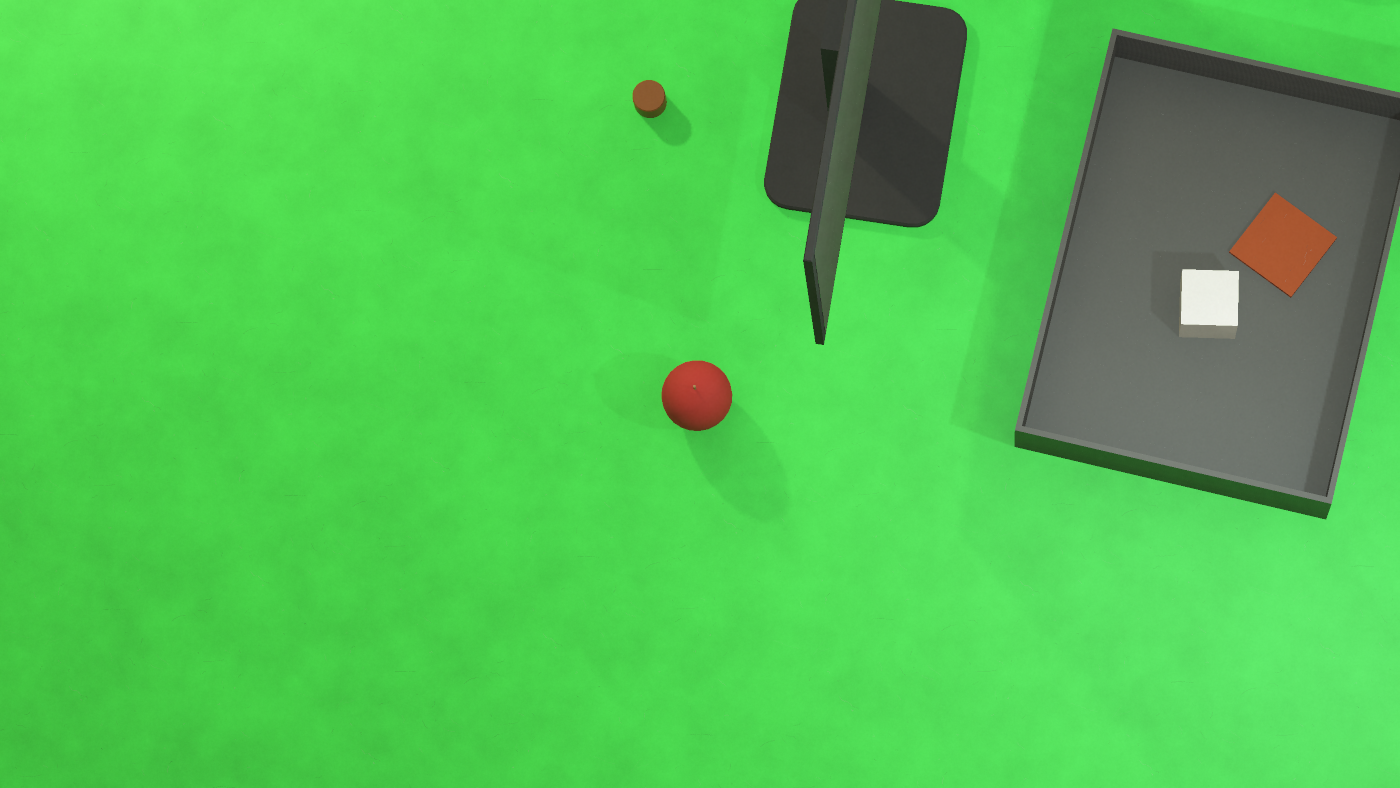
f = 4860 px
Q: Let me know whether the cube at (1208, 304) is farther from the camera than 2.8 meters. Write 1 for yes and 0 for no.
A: 1
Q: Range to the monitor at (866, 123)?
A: 4.66 meters.
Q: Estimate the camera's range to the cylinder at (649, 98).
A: 4.66 meters.
